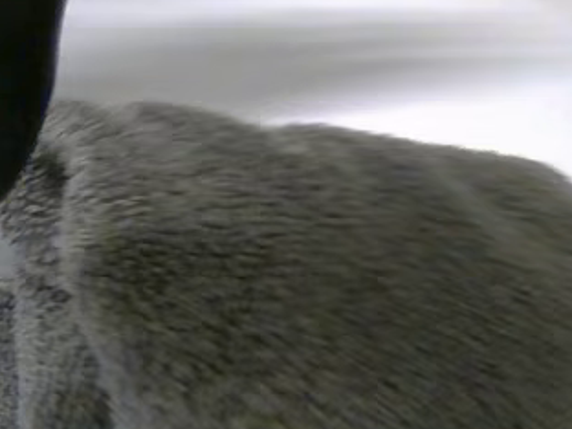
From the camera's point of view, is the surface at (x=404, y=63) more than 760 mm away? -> No
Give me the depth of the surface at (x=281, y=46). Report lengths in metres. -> 0.454 m
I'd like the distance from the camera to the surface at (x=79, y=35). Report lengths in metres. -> 0.423 m
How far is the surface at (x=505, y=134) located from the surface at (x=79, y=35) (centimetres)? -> 25.4 cm
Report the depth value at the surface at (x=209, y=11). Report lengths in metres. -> 0.477 m
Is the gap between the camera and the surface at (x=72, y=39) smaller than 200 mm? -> No
